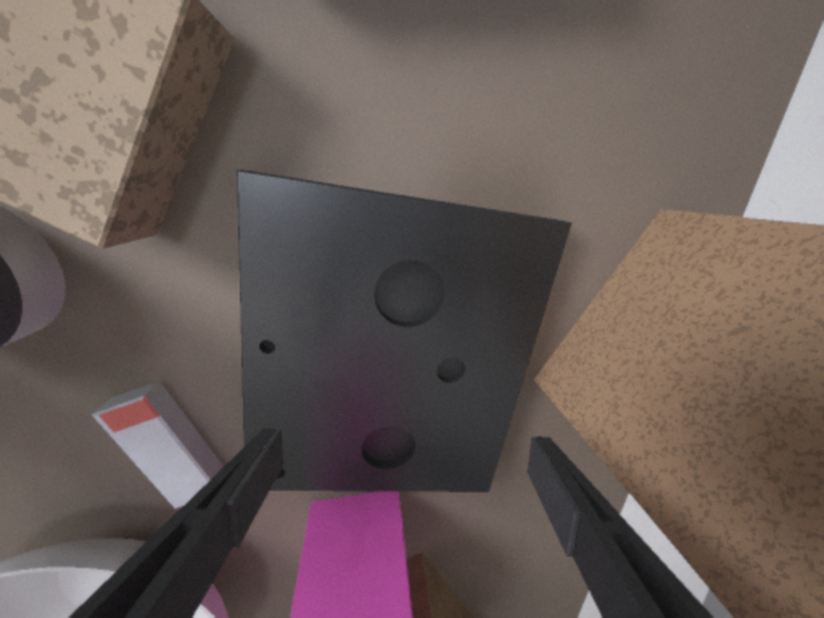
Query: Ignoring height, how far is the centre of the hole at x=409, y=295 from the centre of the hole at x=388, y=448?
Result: around 67mm
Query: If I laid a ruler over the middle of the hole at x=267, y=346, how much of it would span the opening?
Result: around 6mm
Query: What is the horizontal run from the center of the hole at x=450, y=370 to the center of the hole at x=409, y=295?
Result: around 35mm
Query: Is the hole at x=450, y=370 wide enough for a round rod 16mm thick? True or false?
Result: false
